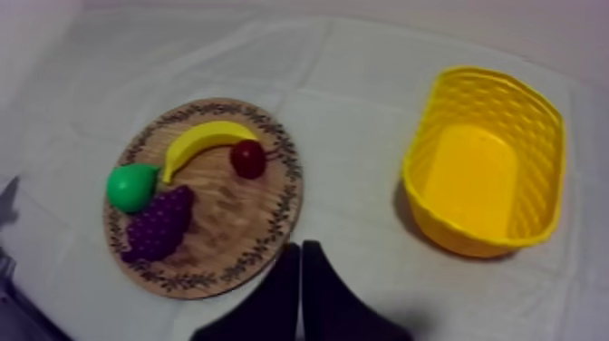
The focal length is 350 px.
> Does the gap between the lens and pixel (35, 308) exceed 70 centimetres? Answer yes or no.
no
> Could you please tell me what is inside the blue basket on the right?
The basket is actually yellow, and it looks empty.
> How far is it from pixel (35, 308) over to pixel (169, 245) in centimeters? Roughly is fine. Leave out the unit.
30
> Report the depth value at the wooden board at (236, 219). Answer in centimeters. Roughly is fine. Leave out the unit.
45
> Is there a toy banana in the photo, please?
Yes, there is.
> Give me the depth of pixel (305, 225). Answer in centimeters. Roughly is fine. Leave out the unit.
44
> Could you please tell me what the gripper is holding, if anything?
The gripper does not appear to be holding anything.
